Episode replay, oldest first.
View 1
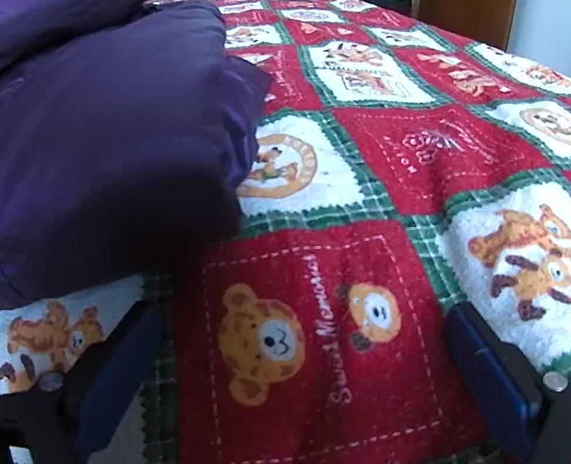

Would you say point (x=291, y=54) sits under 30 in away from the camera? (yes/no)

Yes

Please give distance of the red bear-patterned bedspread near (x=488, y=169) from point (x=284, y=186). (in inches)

Estimated: 4.0 in.

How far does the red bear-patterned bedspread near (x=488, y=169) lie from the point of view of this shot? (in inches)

It's roughly 6.1 in from the lens.

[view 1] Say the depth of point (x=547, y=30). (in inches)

That's 50.4 in.

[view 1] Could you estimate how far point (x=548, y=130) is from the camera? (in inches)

The camera is 6.7 in from point (x=548, y=130).

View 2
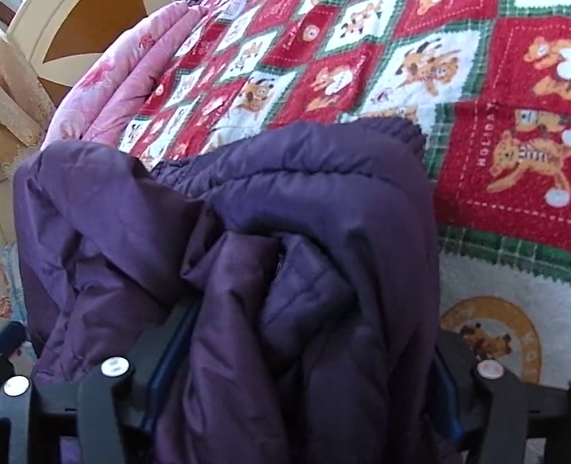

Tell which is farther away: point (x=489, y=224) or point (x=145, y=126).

That would be point (x=145, y=126).

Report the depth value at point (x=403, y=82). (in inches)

Its depth is about 8.3 in.

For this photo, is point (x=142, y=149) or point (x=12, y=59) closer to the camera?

Closer: point (x=142, y=149)

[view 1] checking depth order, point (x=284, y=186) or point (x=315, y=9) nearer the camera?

Going with point (x=284, y=186).

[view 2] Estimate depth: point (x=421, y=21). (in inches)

Somewhere near 8.9 in.

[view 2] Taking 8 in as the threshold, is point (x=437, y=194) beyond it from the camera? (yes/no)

No

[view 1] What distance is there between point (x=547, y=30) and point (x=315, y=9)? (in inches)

Best guess: 66.6 in.

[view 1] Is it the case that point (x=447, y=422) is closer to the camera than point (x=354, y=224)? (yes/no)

Yes

